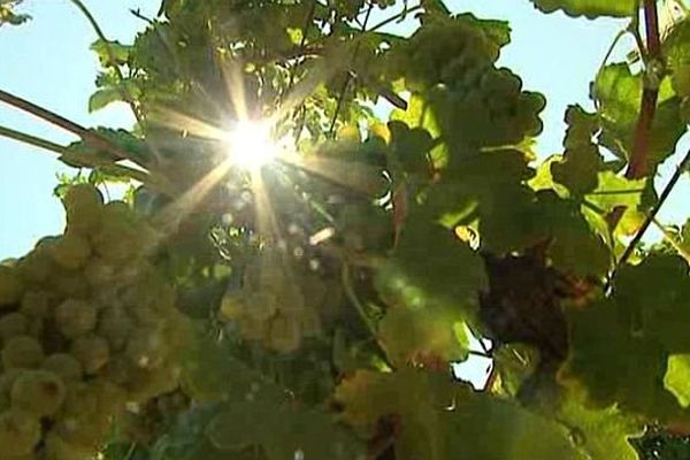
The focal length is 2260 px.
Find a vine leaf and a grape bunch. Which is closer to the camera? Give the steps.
Vine leaf: at (431, 268), depth ≈ 177.6 cm
Grape bunch: at (446, 53), depth ≈ 197.3 cm
Depths: 177.6 < 197.3
Closer to the camera: vine leaf
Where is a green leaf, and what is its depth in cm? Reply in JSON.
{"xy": [614, 363], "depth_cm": 182.5}
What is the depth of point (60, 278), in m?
1.55
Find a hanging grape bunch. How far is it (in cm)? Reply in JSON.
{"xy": [274, 304], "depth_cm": 169.9}
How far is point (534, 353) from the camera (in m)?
1.87
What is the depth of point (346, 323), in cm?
180.8
